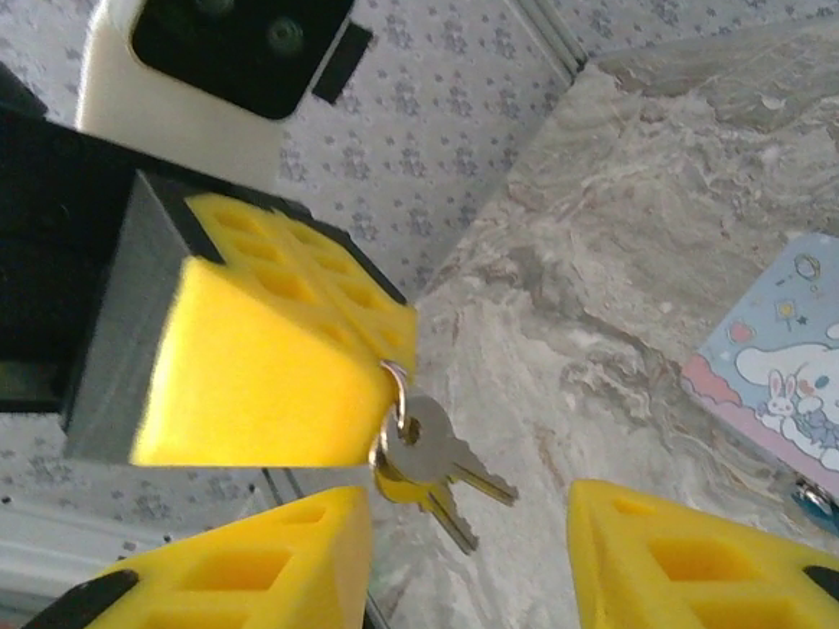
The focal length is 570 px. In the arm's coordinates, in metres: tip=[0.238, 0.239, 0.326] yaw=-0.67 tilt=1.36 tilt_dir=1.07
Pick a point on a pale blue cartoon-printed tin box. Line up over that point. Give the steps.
Pale blue cartoon-printed tin box: at (812, 367)
Where the gripper would land: (469, 509)
Gap right in the picture ≈ 0.057 m
Gap up in the picture ≈ 0.155 m
Picture right, in the arm's axes = (cos(yaw), sin(yaw)) = (cos(-0.67), sin(-0.67)) = (0.784, -0.621)
Picture up, in the arm's axes = (-sin(yaw), cos(yaw)) = (0.621, 0.784)
Move = gap right * picture right + gap up * picture up = 0.057 * (0.784, -0.621) + 0.155 * (0.621, 0.784) = (0.141, 0.086) m
Goal = tip + move = (0.238, 0.239) + (0.141, 0.086) = (0.379, 0.325) m
Length of the move = sqrt(0.141^2 + 0.086^2) = 0.165 m
Lined up to begin with (within 0.02 m)? 0.165 >= 0.02, so no
